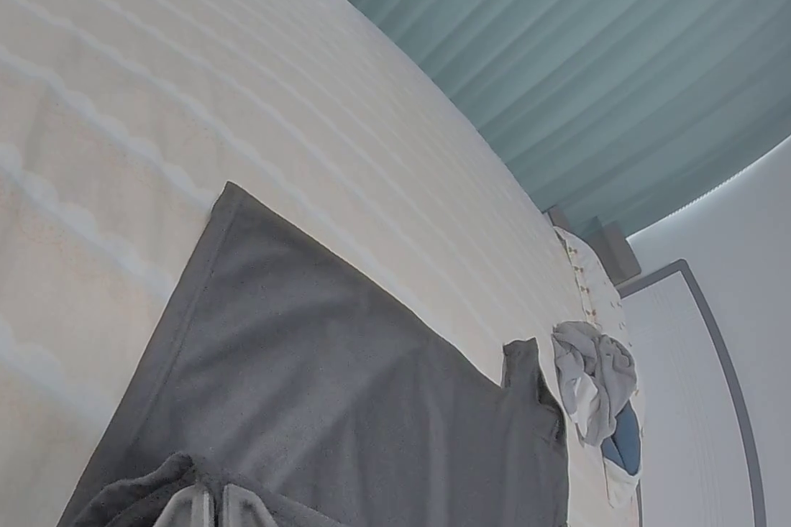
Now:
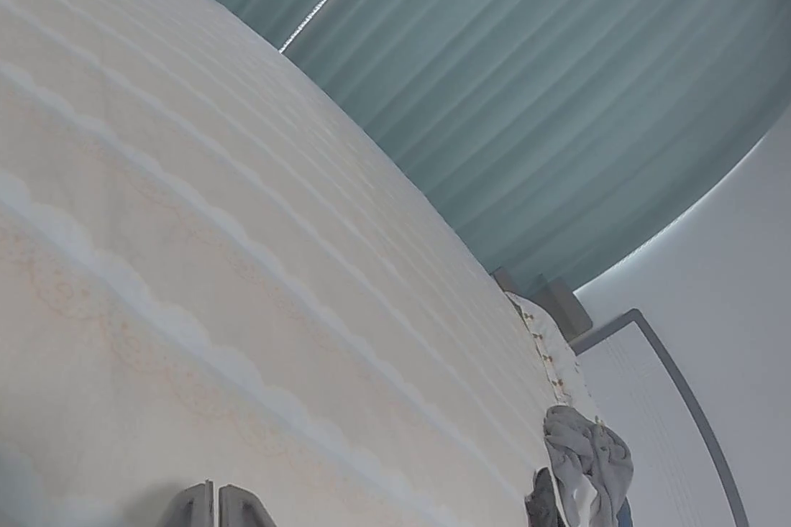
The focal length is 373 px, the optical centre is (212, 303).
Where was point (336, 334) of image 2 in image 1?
[338, 177]
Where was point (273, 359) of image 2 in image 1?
[295, 174]
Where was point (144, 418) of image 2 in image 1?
[233, 175]
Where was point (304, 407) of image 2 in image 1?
[310, 197]
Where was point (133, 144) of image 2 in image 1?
[223, 70]
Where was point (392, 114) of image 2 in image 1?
[449, 49]
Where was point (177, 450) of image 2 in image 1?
[246, 189]
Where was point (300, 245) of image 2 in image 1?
[322, 131]
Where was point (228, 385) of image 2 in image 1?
[270, 176]
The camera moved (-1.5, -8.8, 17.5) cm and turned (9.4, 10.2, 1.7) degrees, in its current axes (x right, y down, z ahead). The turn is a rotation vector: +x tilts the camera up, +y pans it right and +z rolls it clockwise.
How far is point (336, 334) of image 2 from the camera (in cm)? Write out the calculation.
In image 1: (338, 177)
Lens distortion: too large to triangulate
Depth ≈ 21.4 cm
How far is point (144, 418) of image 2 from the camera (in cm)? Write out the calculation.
In image 1: (233, 175)
Lens distortion: small
Corrected for the turn = (233, 175) rotated by (-9.4, -10.2, -1.7) degrees = (164, 240)
Parallax in y = 240 - 418 = -178 px
Pixels from centre = 240 - 303 = -63 px
Depth = (focal length * move down - pixels from centre * move ahead) / parallax = (373 * (-8.8) - (-63) * 17.5) / (-178) = (-3282.4 - (-1102.5)) / (-178) = -2179.9 / (-178) = 12.2 cm
